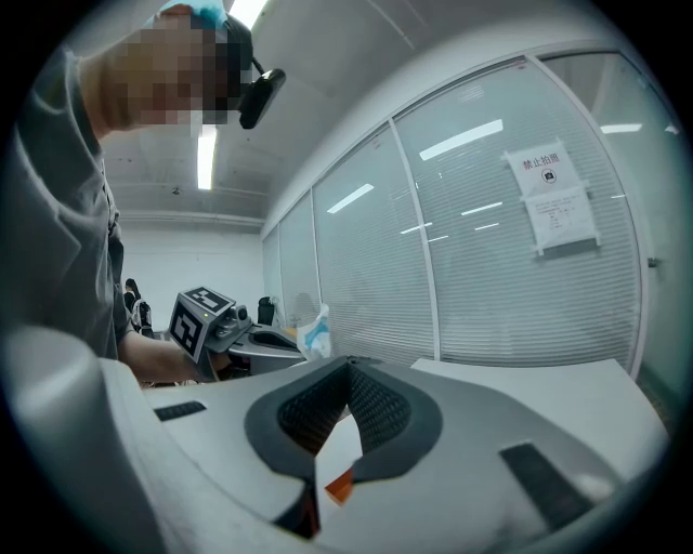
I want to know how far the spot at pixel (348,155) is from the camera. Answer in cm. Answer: 128.0 cm.
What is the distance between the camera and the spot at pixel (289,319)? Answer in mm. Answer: 2299 mm.
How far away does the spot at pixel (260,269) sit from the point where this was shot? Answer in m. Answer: 3.271 m.
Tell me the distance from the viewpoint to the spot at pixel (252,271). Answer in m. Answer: 3.176 m.
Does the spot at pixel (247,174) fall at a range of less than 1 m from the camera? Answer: No.
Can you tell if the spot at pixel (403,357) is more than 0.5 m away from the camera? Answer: Yes.
